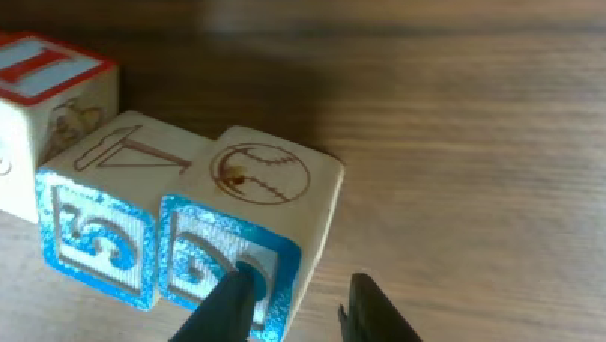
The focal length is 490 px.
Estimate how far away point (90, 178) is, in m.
0.099
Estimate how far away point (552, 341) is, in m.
0.114
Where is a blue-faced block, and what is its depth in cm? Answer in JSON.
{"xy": [99, 184], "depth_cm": 9.8}
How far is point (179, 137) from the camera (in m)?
0.120
